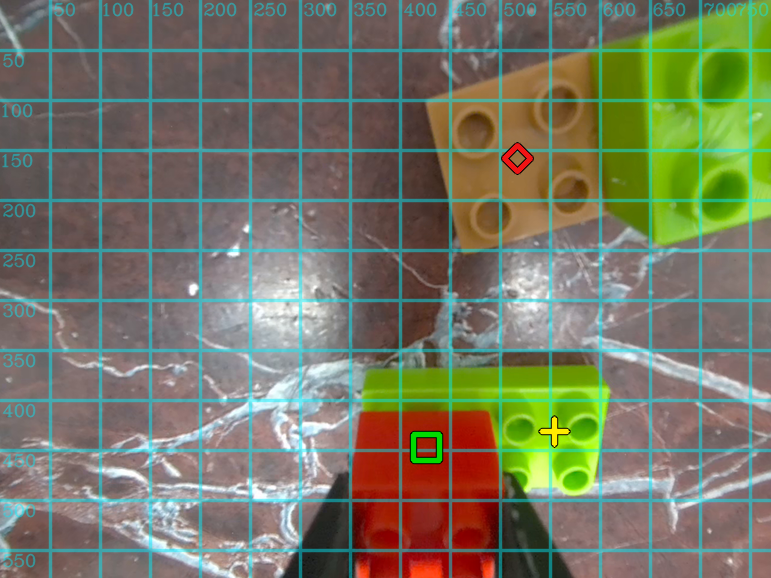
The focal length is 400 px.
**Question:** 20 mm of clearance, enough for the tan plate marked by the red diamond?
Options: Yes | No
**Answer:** No

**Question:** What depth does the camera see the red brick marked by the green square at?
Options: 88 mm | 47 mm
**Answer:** 88 mm

